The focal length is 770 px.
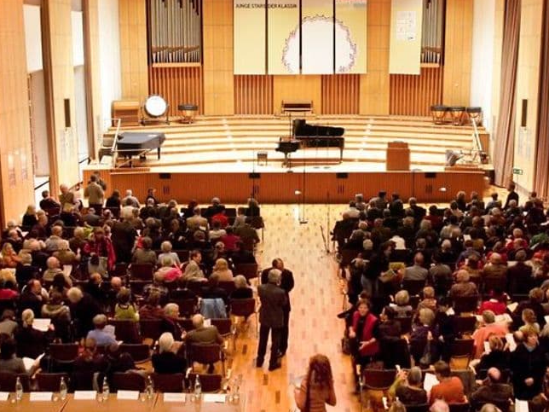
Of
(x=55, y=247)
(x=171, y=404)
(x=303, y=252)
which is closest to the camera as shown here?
(x=171, y=404)

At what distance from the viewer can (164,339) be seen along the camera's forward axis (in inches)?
342

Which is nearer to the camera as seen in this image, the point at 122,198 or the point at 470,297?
the point at 470,297

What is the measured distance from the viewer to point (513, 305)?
1174 cm

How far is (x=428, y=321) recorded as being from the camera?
9.32 m

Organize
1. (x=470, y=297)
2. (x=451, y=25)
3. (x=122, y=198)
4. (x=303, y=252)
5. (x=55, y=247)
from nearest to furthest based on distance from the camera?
(x=470, y=297) → (x=55, y=247) → (x=303, y=252) → (x=122, y=198) → (x=451, y=25)

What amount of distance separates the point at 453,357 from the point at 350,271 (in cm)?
281

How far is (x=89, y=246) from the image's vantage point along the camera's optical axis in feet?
44.6

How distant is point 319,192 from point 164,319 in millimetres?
10840

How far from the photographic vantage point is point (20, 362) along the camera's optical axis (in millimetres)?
8676

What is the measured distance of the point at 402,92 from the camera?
93.8 feet

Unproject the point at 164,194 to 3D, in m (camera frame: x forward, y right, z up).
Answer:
(20.17, -2.85, 0.32)

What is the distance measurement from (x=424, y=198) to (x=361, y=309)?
37.3ft

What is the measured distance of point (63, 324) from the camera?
32.0 ft

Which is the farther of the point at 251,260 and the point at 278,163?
the point at 278,163

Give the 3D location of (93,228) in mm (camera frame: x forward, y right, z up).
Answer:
(14333, -3335, -399)

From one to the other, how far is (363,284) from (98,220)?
5.63 m

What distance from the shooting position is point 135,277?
1275 centimetres

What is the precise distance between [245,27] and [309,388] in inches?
879

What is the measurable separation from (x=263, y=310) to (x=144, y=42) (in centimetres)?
1948

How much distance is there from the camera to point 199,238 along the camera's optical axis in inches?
534

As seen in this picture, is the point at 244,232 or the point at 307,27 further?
the point at 307,27

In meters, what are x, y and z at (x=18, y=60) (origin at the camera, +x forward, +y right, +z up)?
(17.56, -5.83, 3.31)
